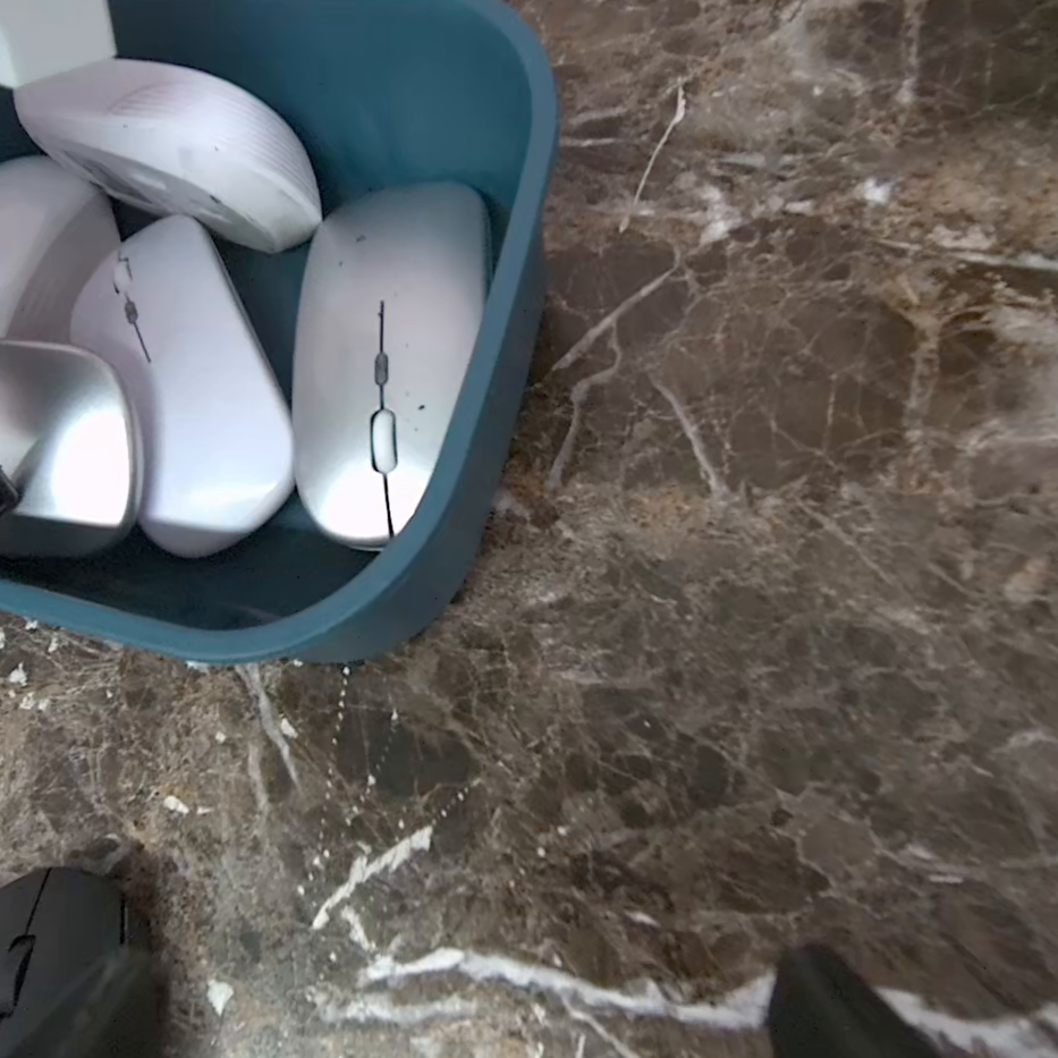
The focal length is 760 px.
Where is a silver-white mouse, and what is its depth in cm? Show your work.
Location: (391, 301)
Endpoints: (348, 544), (413, 186)
Size in pixels = √((413 - 348)² + (544 - 186)²) = 364 px
Actual size ≈ 10.5 cm
Depth = focal length × actual size / size in pixels = 760 × 10.5 / 364 = 21.9 cm
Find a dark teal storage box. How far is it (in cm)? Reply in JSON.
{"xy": [407, 74], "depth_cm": 20.8}
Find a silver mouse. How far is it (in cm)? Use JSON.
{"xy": [44, 400], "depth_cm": 20.9}
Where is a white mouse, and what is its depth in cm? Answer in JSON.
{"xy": [158, 315], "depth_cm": 23.1}
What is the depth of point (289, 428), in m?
0.220
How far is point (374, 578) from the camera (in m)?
0.146
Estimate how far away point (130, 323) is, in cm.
23.2
